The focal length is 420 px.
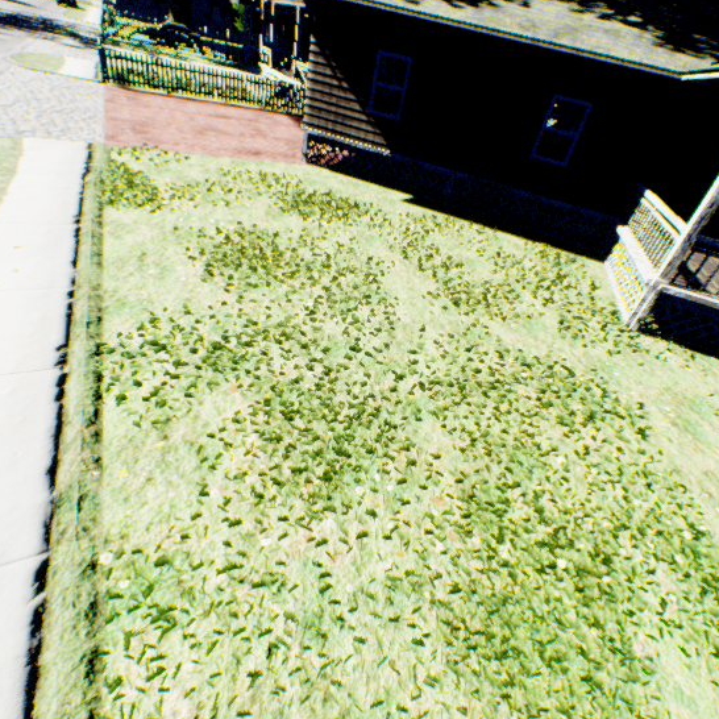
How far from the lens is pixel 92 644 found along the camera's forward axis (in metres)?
2.93

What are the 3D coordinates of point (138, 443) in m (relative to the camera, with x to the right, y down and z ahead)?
(-2.18, 0.82, 4.28)

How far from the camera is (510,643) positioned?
11.0ft

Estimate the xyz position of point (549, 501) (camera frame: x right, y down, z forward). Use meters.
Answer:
(2.10, 1.55, 4.59)

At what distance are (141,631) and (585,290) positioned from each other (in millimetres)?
10312

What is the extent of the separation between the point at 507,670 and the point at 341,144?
45.9ft

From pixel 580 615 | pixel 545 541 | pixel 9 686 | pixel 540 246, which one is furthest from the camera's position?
pixel 540 246

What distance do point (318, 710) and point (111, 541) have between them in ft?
6.66

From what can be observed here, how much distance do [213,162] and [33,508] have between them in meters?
11.3

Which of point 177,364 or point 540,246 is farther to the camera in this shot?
point 540,246

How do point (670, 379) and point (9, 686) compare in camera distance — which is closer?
point (9, 686)

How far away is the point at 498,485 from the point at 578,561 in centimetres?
100

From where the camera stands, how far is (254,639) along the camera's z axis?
10.3ft

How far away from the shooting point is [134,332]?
5.61 metres

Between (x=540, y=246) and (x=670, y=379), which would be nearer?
(x=670, y=379)

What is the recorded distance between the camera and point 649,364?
7523mm

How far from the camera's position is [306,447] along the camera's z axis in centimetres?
461

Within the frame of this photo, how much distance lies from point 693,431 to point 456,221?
8146mm

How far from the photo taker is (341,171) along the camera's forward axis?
14.0m

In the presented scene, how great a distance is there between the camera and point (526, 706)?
10.0ft

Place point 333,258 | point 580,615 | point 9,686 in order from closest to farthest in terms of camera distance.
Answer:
point 9,686 < point 580,615 < point 333,258

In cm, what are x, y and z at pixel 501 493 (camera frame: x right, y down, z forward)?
(155, 145, 457)

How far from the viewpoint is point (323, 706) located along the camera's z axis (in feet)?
9.48
